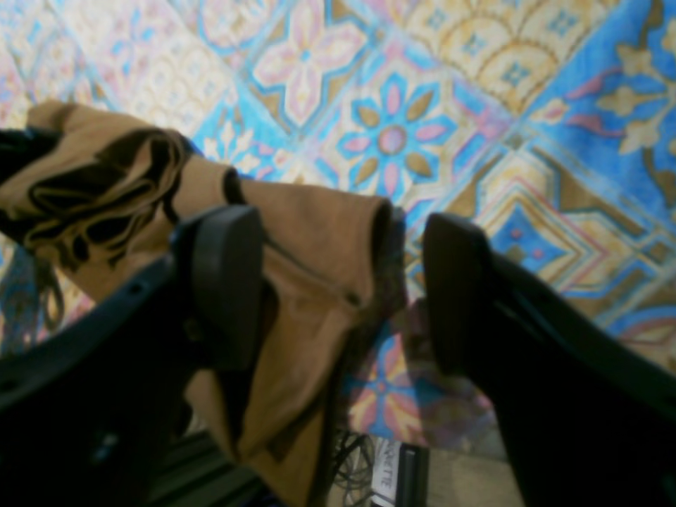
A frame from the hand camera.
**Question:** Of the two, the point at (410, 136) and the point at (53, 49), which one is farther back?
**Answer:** That would be the point at (53, 49).

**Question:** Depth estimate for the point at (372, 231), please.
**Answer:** Roughly 19.1 cm from the viewpoint.

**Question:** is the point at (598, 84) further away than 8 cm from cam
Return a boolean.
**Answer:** True

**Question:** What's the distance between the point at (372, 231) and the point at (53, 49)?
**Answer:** It's about 41.8 cm.

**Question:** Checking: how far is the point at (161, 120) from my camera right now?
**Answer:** Somewhere near 30.4 cm.

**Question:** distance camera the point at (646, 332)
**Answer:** Close to 15.3 cm.

